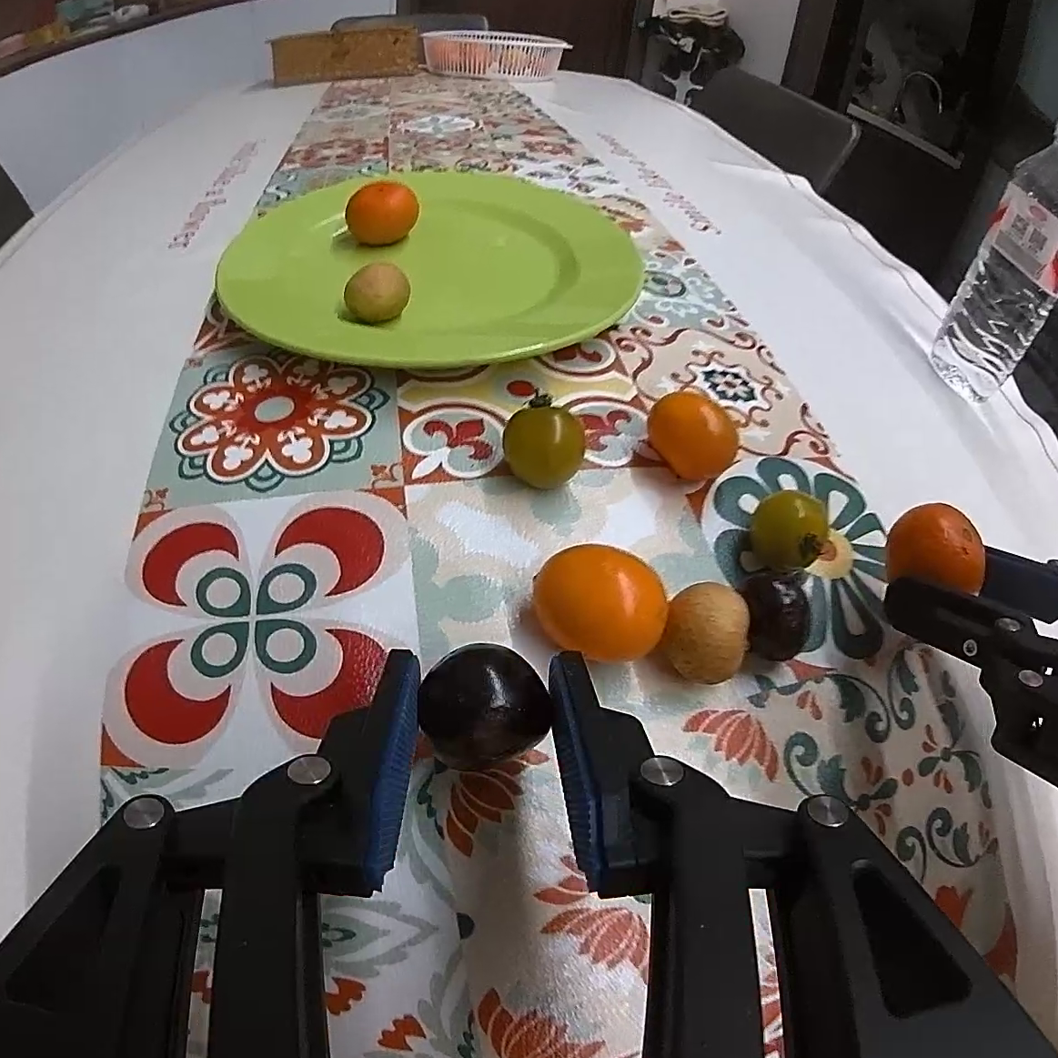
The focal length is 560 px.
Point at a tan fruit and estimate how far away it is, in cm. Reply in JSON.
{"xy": [705, 639], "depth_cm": 13.8}
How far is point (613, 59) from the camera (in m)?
1.69
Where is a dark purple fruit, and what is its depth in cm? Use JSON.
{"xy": [482, 700], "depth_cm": 10.7}
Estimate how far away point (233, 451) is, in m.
0.19
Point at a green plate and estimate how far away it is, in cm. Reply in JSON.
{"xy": [518, 269], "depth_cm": 27.3}
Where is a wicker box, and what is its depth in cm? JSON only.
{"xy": [326, 55], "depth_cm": 66.8}
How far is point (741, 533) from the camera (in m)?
0.19
